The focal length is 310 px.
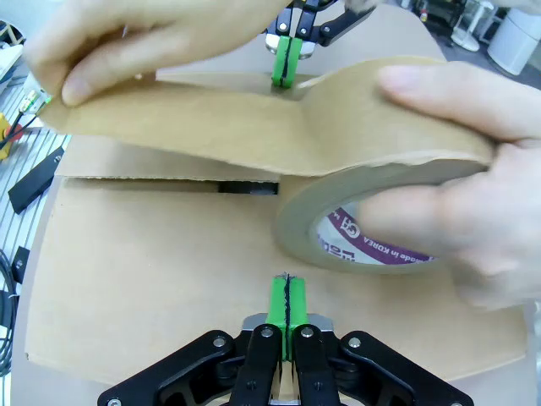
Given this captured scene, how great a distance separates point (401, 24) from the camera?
0.52m

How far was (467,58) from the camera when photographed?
2166mm

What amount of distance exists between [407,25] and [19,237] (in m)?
0.87

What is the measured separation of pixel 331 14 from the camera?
0.49 metres

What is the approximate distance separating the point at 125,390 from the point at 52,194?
1.059 ft

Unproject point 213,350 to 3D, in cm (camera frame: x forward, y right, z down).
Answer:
(9.1, -1.9, 4.6)

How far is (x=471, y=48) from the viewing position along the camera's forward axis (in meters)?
2.22

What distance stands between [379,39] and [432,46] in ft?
0.41

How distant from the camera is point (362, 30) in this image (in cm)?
48.1

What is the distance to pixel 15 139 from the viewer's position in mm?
488

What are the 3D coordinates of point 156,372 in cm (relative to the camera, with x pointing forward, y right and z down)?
(7.7, -3.4, 4.8)

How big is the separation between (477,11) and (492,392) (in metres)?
3.10

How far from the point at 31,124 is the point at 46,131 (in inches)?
2.14

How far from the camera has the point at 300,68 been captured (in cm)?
40.9

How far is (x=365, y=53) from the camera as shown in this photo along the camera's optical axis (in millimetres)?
443

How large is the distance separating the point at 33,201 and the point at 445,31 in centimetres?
316.4

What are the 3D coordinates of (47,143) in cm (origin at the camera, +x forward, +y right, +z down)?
(51.0, -46.6, -13.8)

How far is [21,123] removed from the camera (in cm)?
48.8
